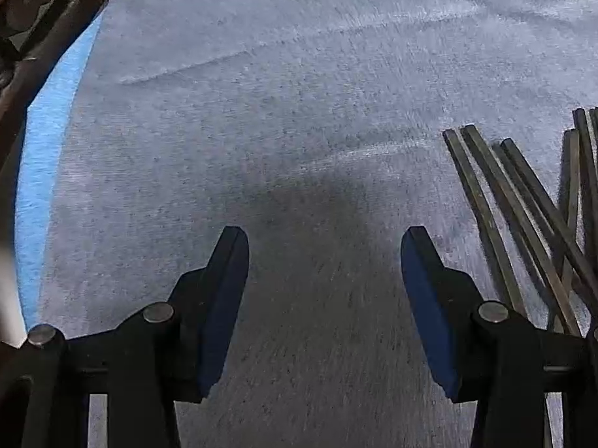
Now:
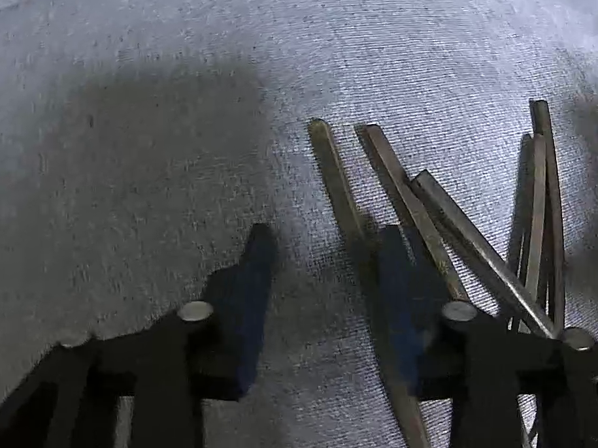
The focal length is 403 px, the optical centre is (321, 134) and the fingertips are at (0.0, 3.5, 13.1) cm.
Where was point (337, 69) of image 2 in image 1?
[440, 98]
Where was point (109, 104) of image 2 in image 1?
[297, 121]
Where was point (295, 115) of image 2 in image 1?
[417, 125]
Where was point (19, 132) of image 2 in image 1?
[229, 141]
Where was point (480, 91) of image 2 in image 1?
[536, 106]
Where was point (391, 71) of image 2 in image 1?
[474, 97]
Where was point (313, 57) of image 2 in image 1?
[425, 91]
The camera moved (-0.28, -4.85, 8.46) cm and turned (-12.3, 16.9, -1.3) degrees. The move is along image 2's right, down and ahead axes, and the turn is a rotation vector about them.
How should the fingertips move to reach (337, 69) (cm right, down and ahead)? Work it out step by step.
In image 1: (440, 98)
Lens distortion: small
Corrected for the turn = (440, 98) rotated by (12.3, -16.9, 1.3) degrees = (322, 12)
Parallax in y = 12 - 69 = -57 px
Pixels from centre = 12 - 134 = -122 px
Depth = (focal length × move down - pixels from centre × move ahead) / parallax = (403 × (-4.85) - (-122) × 8.46) / (-57) = (-1954.55 - (-1032.12)) / (-57) = -922.43 / (-57) = 16.2 cm
Right of the camera = (x - centre x) × depth / focal length = (337 - 321) × 16.2 / 403 = 0.6 cm
Down from the camera = (y - centre y) × depth / focal length = (69 - 134) × 16.2 / 403 = -2.6 cm
From the fingertips = (right, down, depth) - fingertips = (0.6, -2.6, 16.2) - (0.0, 3.5, 13.1) = (0.6, -6.1, 3.1) cm
Is that point where the fingertips would close? no
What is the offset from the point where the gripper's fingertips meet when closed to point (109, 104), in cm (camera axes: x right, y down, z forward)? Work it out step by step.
In image 1: (297, 121)
Lens distortion: large, but it has little effect on this depth
Corrected for the turn = (297, 121) rotated by (12.3, -16.9, 1.3) degrees = (170, 26)
Parallax in y = 26 - 104 = -78 px
Pixels from centre = 26 - 134 = -108 px
Depth = (focal length × move down - pixels from centre × move ahead) / parallax = (403 × (-4.85) - (-108) × 8.46) / (-78) = (-1954.55 - (-913.68)) / (-78) = -1040.87 / (-78) = 13.3 cm
Right of the camera ≈ -7.8 cm
Down from the camera ≈ -1.1 cm
From the fingertips = (right, down, depth) - fingertips = (-7.8, -1.1, 13.3) - (0.0, 3.5, 13.1) = (-7.8, -4.6, 0.2) cm
Is that point where the fingertips would close? no
